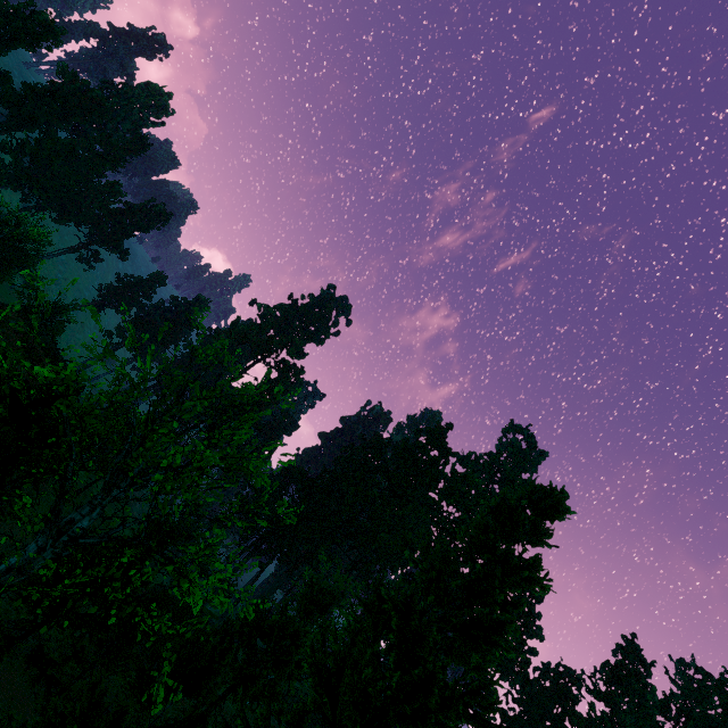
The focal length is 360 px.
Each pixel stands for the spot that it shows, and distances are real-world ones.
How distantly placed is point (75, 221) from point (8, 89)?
2008 cm

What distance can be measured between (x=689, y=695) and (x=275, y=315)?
88331 mm

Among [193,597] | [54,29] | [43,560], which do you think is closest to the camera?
[193,597]

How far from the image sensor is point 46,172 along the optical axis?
65188mm

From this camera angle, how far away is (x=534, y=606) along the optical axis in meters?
56.2

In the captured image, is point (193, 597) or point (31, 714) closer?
point (193, 597)

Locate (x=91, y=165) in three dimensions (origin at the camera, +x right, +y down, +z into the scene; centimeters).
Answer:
(-4870, -3548, 6506)

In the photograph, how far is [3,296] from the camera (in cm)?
5806

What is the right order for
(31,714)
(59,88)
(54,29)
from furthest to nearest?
1. (59,88)
2. (54,29)
3. (31,714)

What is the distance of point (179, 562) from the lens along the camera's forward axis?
865 cm

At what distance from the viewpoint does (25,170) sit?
62281 mm

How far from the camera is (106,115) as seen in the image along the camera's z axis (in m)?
67.8

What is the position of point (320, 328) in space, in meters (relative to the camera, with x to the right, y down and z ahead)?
(-8.93, -7.30, 74.19)

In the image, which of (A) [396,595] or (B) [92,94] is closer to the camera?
(A) [396,595]

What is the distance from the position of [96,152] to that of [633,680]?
388 ft

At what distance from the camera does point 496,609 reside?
582 inches

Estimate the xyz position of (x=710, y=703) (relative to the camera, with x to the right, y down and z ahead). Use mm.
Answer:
(47370, 46437, 49781)

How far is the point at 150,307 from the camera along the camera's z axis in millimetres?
79688

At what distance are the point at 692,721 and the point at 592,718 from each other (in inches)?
576

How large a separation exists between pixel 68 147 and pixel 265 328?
4408 centimetres

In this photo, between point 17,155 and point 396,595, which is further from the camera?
point 17,155

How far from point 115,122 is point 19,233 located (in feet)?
130

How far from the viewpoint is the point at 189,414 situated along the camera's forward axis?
9938 mm
